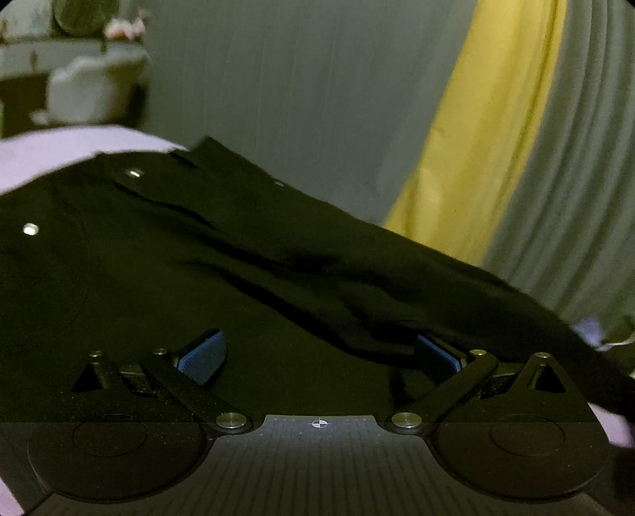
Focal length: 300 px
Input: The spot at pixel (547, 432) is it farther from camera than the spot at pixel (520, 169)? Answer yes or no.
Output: No.
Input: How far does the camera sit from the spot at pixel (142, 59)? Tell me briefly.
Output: It's about 0.870 meters away.
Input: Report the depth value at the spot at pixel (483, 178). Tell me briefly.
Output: Approximately 0.671 meters.
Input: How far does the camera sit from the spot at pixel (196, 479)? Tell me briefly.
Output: The camera is 0.041 meters from the spot at pixel (196, 479).
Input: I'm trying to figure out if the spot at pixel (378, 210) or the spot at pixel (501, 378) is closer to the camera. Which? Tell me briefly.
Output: Should be the spot at pixel (501, 378).
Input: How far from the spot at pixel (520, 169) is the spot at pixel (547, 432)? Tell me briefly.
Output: About 0.880 meters apart.
